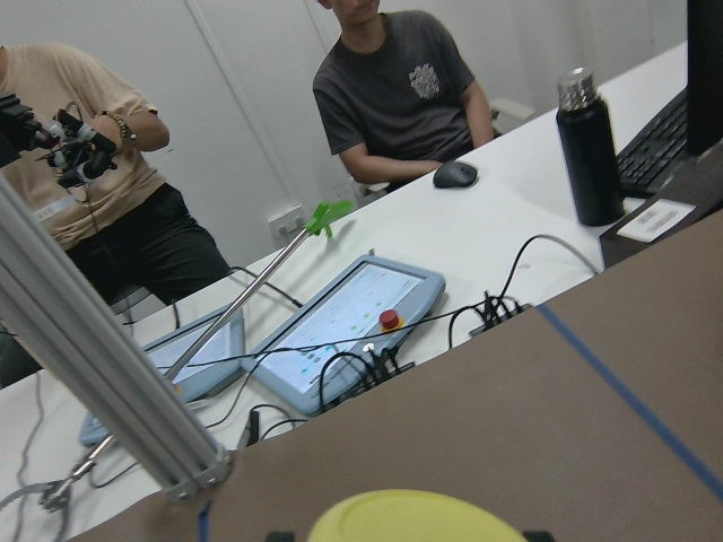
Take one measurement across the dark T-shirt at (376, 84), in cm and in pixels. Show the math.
Real size ≈ 46.9 cm
Edges: (314, 82), (467, 87)
Size in pixels = √((467 − 314)² + (87 − 82)²) = 153 px
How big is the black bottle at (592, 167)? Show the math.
Real size ≈ 23.3 cm
Edges: (573, 70), (604, 224)
Size in pixels = √((604 − 573)² + (224 − 70)²) = 157 px
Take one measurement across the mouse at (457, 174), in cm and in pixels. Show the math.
Real size ≈ 9.4 cm
Edges: (434, 174), (477, 174)
Size in pixels = 477 − 434 = 43 px
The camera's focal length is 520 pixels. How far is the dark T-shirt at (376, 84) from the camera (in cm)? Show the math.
Distance from the camera = focal length × real size ÷ size in pixels = 520 × 46.9 ÷ 153 = 159.4 cm
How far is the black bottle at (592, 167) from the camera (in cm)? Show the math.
Distance from the camera = focal length × real size ÷ size in pixels = 520 × 23.3 ÷ 157 = 77.2 cm
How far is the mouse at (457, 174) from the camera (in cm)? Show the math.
Distance from the camera = focal length × real size ÷ size in pixels = 520 × 9.4 ÷ 43 = 113.7 cm
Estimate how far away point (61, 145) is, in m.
1.05
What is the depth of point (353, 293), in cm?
87.9
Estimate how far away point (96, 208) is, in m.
1.41
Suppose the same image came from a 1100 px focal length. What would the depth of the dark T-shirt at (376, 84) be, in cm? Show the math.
Distance from the camera = focal length × real size ÷ size in pixels = 1100 × 46.9 ÷ 153 = 337.2 cm
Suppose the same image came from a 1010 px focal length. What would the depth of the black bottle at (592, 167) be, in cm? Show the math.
Distance from the camera = focal length × real size ÷ size in pixels = 1010 × 23.3 ÷ 157 = 149.9 cm
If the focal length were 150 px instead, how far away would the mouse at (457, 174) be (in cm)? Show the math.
Distance from the camera = focal length × real size ÷ size in pixels = 150 × 9.4 ÷ 43 = 32.8 cm
